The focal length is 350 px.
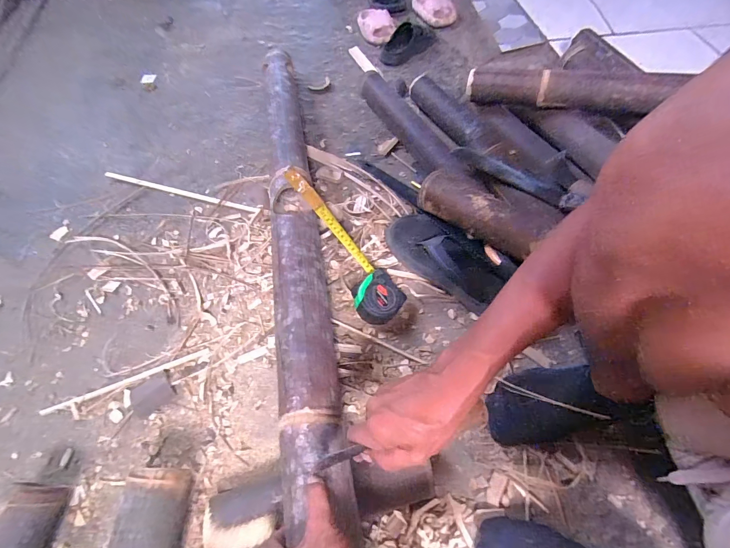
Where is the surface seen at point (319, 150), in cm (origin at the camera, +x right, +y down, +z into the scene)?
(-10.7, -28.9, 82.0)

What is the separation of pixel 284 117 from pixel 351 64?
38.9 cm

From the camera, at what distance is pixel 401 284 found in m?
0.64

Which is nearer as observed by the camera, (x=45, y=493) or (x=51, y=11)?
(x=45, y=493)

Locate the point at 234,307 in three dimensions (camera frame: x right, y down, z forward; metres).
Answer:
(-0.230, 0.059, 0.619)

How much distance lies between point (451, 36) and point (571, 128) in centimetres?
55.0

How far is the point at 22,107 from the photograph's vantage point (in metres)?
0.88

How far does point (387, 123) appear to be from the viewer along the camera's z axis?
840mm

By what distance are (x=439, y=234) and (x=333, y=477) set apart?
1.407 feet

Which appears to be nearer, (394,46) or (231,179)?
(231,179)

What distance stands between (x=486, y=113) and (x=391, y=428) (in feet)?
2.25

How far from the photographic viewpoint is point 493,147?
0.66 metres

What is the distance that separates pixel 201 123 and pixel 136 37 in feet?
1.59

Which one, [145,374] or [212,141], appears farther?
[212,141]

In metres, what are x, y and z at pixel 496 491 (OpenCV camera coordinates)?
(0.176, 0.292, 0.471)

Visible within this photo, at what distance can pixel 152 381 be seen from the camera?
544mm

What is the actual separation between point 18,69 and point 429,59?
112.7 cm

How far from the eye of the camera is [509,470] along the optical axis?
0.48 m

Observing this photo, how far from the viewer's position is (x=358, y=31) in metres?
1.06

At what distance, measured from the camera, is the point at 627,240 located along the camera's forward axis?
0.16m

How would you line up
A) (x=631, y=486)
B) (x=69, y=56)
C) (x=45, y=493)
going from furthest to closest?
1. (x=69, y=56)
2. (x=631, y=486)
3. (x=45, y=493)

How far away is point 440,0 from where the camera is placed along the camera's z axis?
42.69 inches

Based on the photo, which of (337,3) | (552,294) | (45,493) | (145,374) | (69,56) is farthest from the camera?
(337,3)
